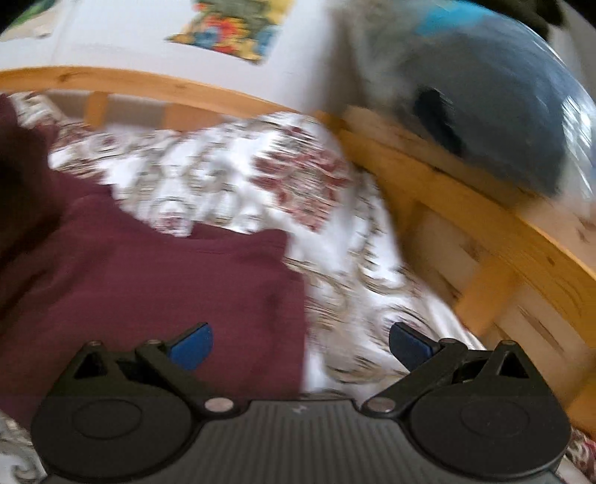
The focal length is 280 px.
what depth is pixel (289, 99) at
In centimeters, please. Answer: 60.8
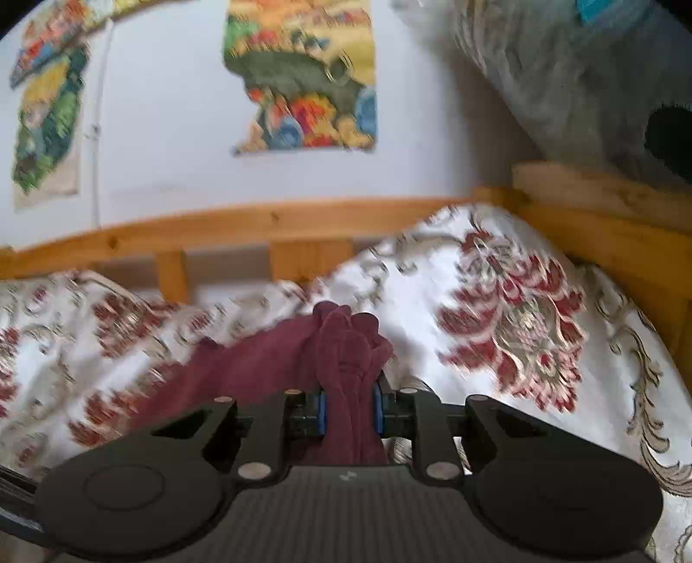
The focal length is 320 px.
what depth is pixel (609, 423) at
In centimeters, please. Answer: 18.1
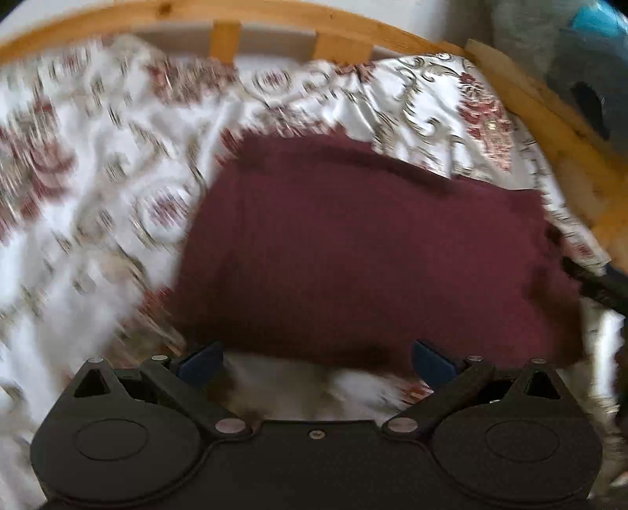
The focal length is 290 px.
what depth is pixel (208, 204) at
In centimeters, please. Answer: 24.4
